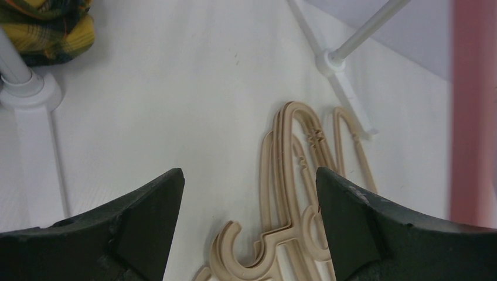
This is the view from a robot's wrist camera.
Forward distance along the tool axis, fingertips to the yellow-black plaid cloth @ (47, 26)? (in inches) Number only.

7

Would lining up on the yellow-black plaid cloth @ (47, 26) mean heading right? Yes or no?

no

